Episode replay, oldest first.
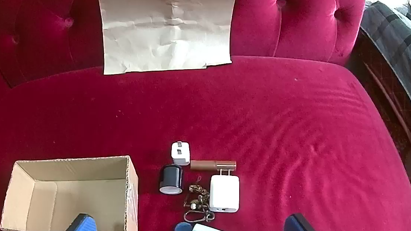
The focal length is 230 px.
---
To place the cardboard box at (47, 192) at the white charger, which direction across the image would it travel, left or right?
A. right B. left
A.
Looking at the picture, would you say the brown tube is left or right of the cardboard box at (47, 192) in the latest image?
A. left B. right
B.
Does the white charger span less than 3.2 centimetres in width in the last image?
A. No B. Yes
A.
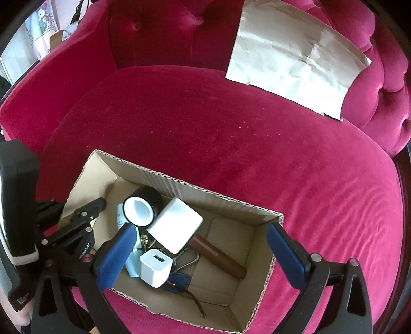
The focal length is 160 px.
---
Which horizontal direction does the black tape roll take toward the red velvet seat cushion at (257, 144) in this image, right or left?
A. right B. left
A.
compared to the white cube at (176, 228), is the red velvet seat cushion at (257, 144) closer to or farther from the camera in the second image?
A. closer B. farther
B.
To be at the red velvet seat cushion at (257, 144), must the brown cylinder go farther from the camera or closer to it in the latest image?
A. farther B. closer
A.
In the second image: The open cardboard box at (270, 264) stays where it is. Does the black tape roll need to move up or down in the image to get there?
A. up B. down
B.
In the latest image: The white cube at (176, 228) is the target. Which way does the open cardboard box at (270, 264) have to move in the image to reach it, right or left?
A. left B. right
A.
